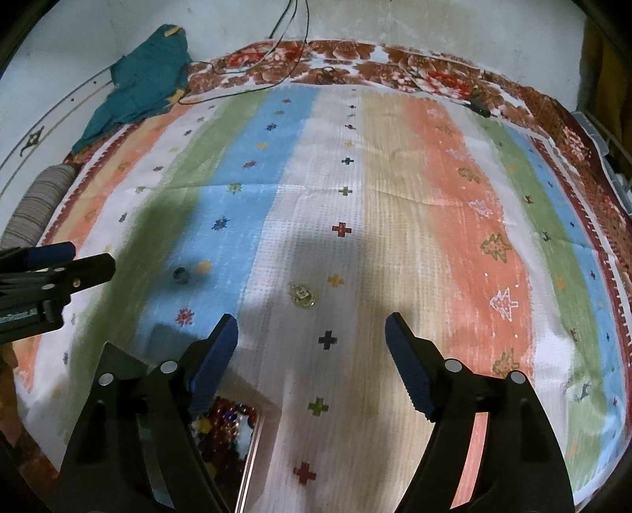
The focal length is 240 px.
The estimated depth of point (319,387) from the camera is 0.17 m.
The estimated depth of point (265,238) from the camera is 0.25 m.
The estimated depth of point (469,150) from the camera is 0.34 m.
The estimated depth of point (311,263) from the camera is 0.23 m.
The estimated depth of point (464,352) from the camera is 0.18 m.
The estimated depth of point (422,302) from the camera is 0.21 m.
